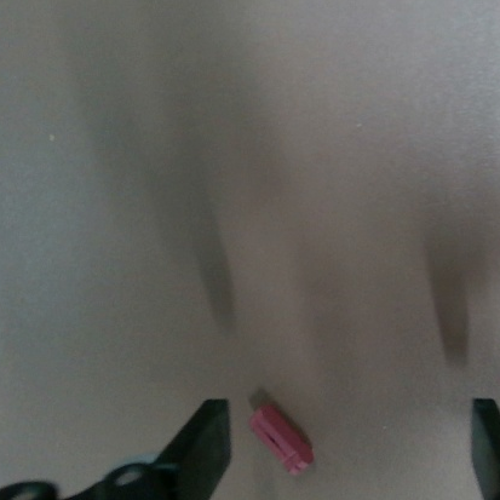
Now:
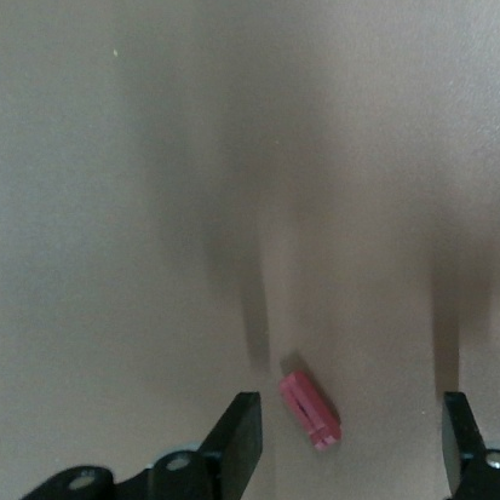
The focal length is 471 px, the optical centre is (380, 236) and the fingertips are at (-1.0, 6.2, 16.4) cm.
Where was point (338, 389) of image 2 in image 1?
[306, 413]
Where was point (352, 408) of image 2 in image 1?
[323, 429]
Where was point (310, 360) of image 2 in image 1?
[276, 392]
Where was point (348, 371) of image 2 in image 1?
[316, 392]
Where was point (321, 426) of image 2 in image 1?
[292, 454]
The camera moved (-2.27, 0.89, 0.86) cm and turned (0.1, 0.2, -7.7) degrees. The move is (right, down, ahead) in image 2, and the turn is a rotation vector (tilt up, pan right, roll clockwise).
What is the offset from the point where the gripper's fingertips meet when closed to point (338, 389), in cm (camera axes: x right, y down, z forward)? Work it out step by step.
In image 1: (306, 413)
Lens distortion: small
Without the rotation = (306, 413) rotated by (-0.1, -0.2, 7.7) degrees = (281, 402)
Shift in x = 281 - 338 = -57 px
Pixels from centre = 281 - 380 = -99 px
Depth = (focal length * move right - pixels from centre * move ahead) / shift = (471 * (-2.27) - (-99) * 0.86) / (-57) = (-1069.17 - (-85.14)) / (-57) = -984.03 / (-57) = 17.3 cm
Right of the camera = (x - centre x) * depth / focal length = (338 - 380) * 17.3 / 471 = -1.5 cm
Down from the camera = (y - centre y) * depth / focal length = (389 - 236) * 17.3 / 471 = 5.6 cm
From the fingertips = (right, down, depth) - fingertips = (-1.5, 5.6, 17.3) - (-1.0, 6.2, 16.4) = (-0.5, -0.6, 0.9) cm
Between the fingers? maybe
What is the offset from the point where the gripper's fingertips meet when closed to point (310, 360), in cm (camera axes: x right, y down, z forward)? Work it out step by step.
In image 1: (276, 392)
Lens distortion: small
Without the rotation = (276, 392) rotated by (-0.1, -0.2, 7.7) degrees = (254, 378)
Shift in x = 254 - 310 = -56 px
Pixels from centre = 254 - 380 = -126 px
Depth = (focal length * move right - pixels from centre * move ahead) / shift = (471 * (-2.27) - (-126) * 0.86) / (-56) = (-1069.17 - (-108.36)) / (-56) = -960.81 / (-56) = 17.2 cm
Right of the camera = (x - centre x) * depth / focal length = (310 - 380) * 17.2 / 471 = -2.6 cm
Down from the camera = (y - centre y) * depth / focal length = (360 - 236) * 17.2 / 471 = 4.5 cm
From the fingertips = (right, down, depth) - fingertips = (-2.6, 4.5, 17.2) - (-1.0, 6.2, 16.4) = (-1.6, -1.7, 0.8) cm
Between the fingers? maybe
